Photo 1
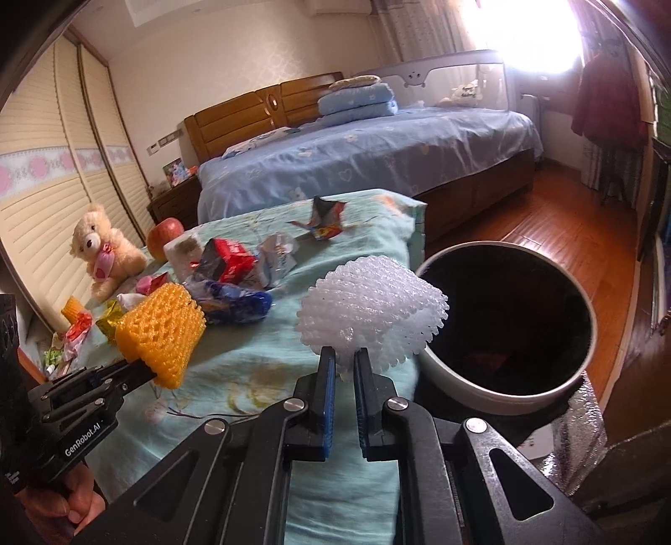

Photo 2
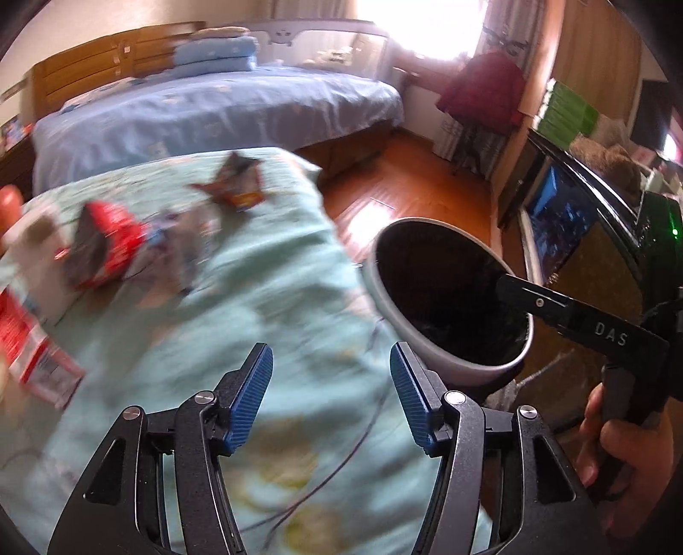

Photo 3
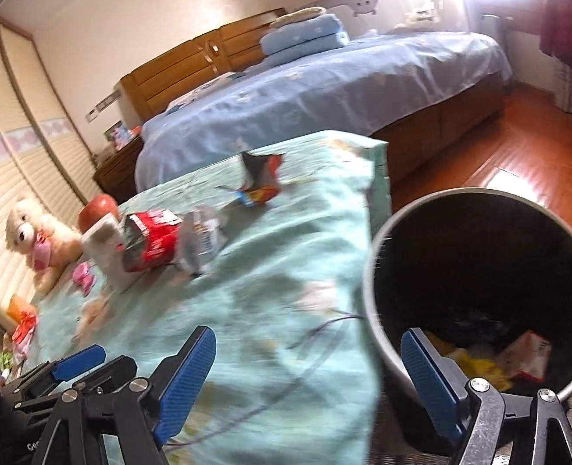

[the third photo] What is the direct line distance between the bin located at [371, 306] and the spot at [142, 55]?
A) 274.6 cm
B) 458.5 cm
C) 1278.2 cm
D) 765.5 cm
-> A) 274.6 cm
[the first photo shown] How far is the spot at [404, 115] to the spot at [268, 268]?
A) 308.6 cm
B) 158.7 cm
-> B) 158.7 cm
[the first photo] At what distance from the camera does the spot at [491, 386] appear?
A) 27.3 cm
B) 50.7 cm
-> A) 27.3 cm
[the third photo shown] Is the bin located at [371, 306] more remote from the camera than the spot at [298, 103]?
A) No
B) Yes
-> A) No
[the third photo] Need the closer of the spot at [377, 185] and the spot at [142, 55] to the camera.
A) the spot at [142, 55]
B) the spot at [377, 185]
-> B) the spot at [377, 185]
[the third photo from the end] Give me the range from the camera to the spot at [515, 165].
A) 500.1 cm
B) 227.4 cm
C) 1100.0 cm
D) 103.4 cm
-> D) 103.4 cm
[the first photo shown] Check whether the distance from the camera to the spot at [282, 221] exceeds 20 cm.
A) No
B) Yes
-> B) Yes
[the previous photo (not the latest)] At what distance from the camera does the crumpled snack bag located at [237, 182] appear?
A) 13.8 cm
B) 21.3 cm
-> B) 21.3 cm
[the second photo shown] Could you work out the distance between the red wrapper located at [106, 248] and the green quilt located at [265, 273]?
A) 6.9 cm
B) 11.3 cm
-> B) 11.3 cm
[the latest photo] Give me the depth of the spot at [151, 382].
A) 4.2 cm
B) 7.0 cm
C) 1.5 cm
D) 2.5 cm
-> B) 7.0 cm
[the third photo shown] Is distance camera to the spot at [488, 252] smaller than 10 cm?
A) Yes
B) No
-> B) No
